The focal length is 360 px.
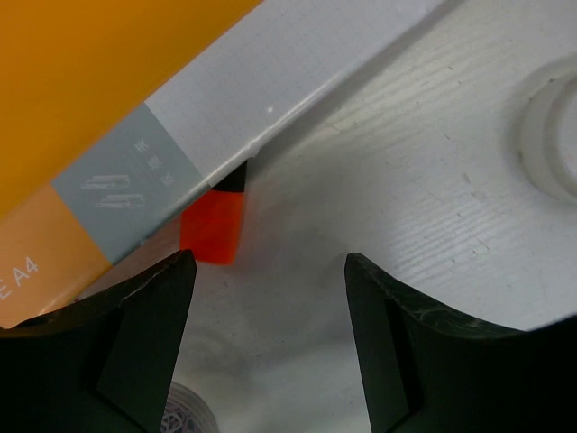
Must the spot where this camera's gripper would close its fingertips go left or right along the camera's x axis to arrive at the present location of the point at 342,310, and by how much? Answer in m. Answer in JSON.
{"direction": "right", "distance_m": 0.033}

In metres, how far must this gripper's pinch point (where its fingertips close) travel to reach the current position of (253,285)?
0.021

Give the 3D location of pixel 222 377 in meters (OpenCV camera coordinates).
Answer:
(-0.029, 0.078, 0.174)

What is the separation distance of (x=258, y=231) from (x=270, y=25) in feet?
0.271

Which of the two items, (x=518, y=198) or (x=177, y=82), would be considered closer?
(x=177, y=82)

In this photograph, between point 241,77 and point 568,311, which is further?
point 568,311

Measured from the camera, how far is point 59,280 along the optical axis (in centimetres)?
11.7

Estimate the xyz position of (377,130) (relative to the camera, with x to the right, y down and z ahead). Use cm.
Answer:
(3.9, -3.7, 14.5)

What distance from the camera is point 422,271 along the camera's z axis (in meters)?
0.152

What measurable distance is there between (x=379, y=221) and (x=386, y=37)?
0.072 metres

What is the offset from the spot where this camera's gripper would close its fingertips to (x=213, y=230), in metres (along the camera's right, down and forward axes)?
(-0.025, -0.012, 0.005)

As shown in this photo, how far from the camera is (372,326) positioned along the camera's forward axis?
0.347ft

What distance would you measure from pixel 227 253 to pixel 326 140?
0.066m

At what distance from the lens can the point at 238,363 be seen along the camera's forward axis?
0.172 meters

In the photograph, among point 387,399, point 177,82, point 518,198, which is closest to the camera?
point 387,399

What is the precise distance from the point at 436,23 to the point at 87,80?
0.149m

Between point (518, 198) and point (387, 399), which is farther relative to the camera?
point (518, 198)

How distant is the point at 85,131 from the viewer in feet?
0.524

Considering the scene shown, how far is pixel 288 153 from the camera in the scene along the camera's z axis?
152 mm

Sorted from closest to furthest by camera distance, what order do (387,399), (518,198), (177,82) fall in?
(387,399) < (177,82) < (518,198)

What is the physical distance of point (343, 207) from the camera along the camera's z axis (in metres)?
0.152

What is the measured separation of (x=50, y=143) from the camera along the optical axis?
16.3cm

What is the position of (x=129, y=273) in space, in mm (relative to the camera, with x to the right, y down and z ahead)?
(-74, 26, 171)

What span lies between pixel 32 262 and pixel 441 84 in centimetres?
16.3

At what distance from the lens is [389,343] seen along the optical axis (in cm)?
8.9

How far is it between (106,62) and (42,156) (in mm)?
53

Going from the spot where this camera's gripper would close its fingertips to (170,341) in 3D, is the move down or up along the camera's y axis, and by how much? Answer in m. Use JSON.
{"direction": "down", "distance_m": 0.025}
